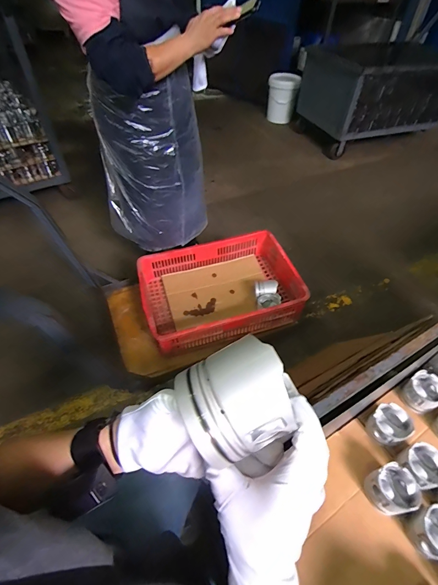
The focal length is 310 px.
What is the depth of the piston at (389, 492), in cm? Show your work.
Opposite edges: (386, 463), (413, 511)
True span ≈ 12.9 cm
Span in the image = √((413 - 386)² + (511 - 463)²) = 55 px
Distance = focal length · true span / span in the image = 310 · 12.9 / 55 = 72.7 cm
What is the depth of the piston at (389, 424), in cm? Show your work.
Opposite edges: (377, 406), (409, 437)
True span ≈ 12.0 cm
Span in the image = √((409 - 377)² + (437 - 406)²) = 45 px
Distance = focal length · true span / span in the image = 310 · 12.0 / 45 = 82.7 cm
